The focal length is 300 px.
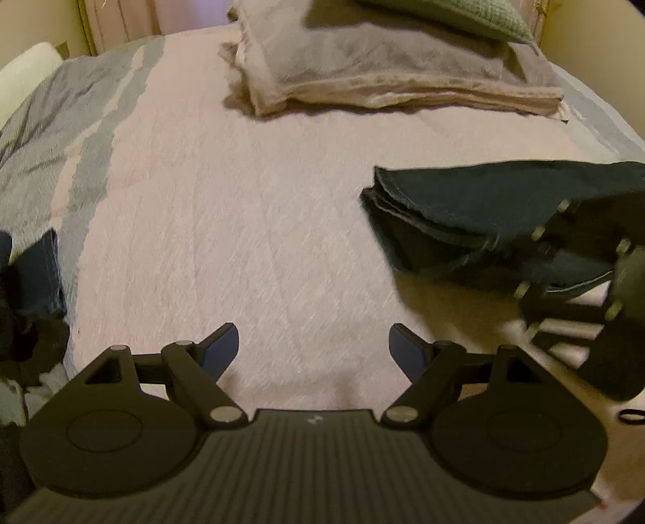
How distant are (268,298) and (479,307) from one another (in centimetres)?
17.6

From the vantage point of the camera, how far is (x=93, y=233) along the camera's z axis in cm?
25.8

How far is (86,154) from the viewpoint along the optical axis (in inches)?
12.97

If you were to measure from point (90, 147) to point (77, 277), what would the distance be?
0.848 ft

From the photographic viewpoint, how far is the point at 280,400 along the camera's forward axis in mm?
190

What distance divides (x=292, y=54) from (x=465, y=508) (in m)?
0.424

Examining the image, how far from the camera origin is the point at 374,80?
13.50 inches

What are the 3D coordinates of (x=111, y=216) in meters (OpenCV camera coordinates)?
(-0.238, -0.060, 0.271)

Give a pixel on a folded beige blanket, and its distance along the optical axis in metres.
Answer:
(386, 76), 0.344 metres

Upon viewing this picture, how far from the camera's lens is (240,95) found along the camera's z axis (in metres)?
0.402

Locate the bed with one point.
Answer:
(250, 225)

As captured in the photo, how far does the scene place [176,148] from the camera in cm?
33.5

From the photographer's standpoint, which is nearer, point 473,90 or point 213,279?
point 213,279

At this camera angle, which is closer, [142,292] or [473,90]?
[142,292]

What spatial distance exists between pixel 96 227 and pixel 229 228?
6.59 inches

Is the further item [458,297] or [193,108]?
[193,108]

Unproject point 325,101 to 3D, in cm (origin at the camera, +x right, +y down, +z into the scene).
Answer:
(0.3, -23.4, 37.1)

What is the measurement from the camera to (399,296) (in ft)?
0.773

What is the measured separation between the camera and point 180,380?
7.5 cm
